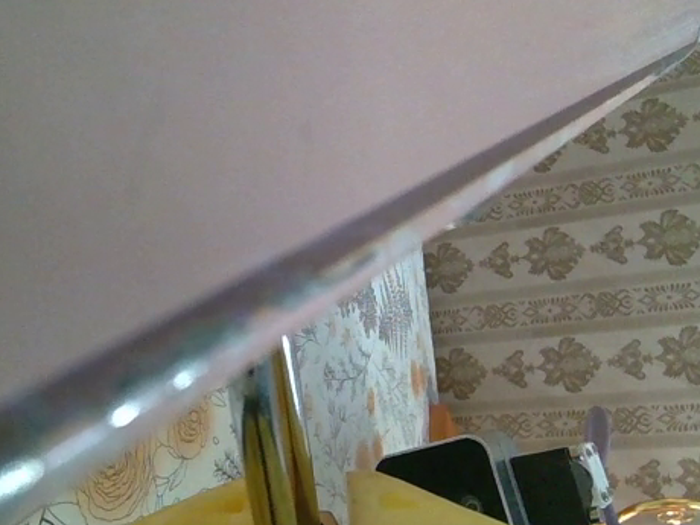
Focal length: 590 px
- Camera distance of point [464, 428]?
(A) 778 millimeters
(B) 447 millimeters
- (A)
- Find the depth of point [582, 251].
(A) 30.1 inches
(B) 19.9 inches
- (A)
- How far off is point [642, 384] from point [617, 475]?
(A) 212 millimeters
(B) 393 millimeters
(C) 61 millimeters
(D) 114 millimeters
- (D)
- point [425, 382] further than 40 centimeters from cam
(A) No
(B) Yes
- (B)
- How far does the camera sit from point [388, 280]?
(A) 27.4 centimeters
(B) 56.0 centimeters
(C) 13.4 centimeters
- (B)
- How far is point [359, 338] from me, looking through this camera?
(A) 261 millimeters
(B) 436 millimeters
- (B)
